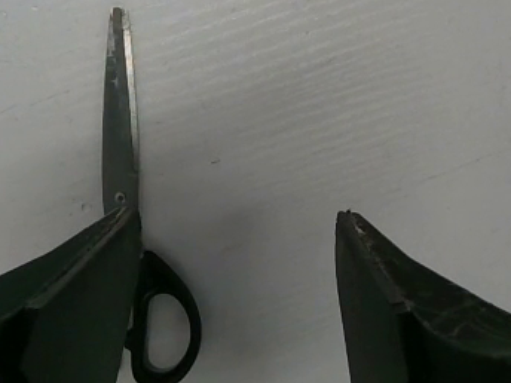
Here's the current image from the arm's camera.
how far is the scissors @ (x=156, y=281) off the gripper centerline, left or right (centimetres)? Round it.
Left 4 centimetres.
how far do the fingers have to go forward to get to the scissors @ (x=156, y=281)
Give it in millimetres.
Roughly 30 millimetres.
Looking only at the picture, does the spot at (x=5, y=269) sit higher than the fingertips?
No.
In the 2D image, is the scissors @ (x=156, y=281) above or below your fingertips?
Below.
